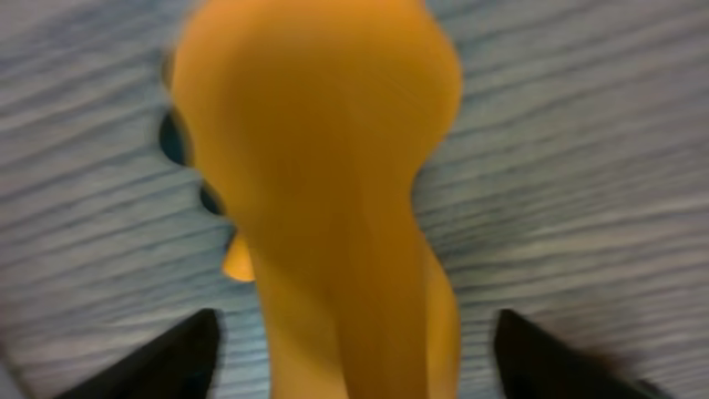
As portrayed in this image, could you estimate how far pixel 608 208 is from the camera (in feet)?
0.47

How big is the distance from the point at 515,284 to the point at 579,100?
76 mm

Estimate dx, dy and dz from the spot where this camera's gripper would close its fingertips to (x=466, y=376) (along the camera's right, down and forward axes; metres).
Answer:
(0.053, 0.047, 0.068)

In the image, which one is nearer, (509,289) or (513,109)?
(513,109)

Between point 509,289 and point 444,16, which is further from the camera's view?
point 509,289

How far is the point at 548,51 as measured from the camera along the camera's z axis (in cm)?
12.3

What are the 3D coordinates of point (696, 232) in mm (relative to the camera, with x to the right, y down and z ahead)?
(143, 14, 147)

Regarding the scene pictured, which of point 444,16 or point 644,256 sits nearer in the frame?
point 444,16

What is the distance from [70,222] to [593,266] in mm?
207

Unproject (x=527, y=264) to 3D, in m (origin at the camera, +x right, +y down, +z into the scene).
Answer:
(0.073, 0.027, 0.148)

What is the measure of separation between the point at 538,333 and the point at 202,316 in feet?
0.25

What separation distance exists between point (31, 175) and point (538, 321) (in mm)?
208

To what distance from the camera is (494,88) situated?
125 mm

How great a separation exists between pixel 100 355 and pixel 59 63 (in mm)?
115

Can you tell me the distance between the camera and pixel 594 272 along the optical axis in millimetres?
151

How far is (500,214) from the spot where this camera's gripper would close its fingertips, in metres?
0.08

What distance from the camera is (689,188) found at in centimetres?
14.1

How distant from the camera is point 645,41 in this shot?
0.12m

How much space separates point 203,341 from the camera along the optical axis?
8.6cm

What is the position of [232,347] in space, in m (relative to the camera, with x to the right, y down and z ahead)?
(-0.051, 0.063, 0.152)

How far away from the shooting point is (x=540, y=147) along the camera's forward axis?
13.3 cm

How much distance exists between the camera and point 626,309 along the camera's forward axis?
0.516 feet

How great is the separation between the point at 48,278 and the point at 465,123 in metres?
0.17

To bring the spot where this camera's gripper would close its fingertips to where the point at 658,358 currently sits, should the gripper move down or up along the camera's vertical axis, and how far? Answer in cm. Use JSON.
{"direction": "down", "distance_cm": 4.0}

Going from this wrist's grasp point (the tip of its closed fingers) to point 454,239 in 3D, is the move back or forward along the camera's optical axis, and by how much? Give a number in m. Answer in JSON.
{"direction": "forward", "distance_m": 0.048}
